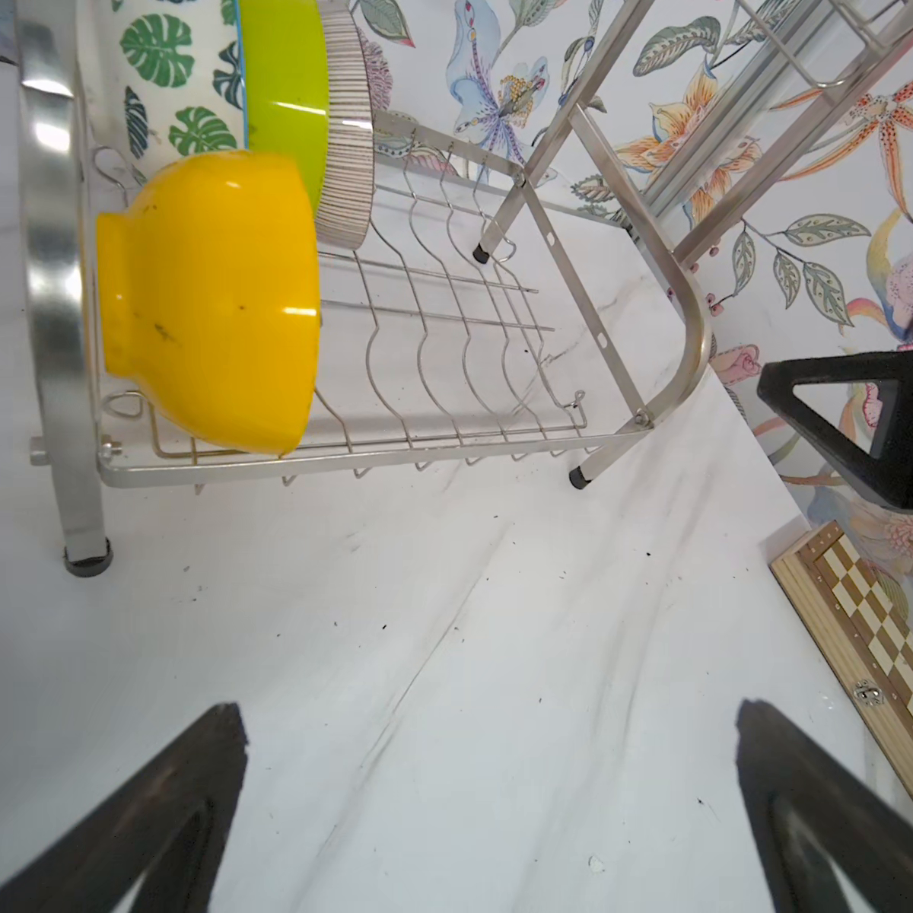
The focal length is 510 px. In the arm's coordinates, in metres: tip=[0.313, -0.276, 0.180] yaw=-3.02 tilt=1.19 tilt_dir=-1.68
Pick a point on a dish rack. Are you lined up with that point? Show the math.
Dish rack: pixel (446, 378)
Where the gripper would land if it went straight down: (277, 816)
Offset right in the image ≈ 0.062 m
Offset up in the image ≈ 0.259 m
Image right, in the arm's axes = (cos(yaw), sin(yaw)) = (cos(-3.02), sin(-3.02)) = (-0.993, -0.121)
Image up, in the arm's axes = (-sin(yaw), cos(yaw)) = (0.121, -0.993)
Move = offset right × image right + offset up × image up = 0.062 × (-0.993, -0.121) + 0.259 × (0.121, -0.993) = (-0.030, -0.265) m
Goal = tip + move = (0.313, -0.276) + (-0.030, -0.265) = (0.283, -0.541) m
Length of the move = √((-0.030)² + (-0.265)²) = 0.267 m
Lined up (within 0.02 m)? 0.267 ≥ 0.02, so no
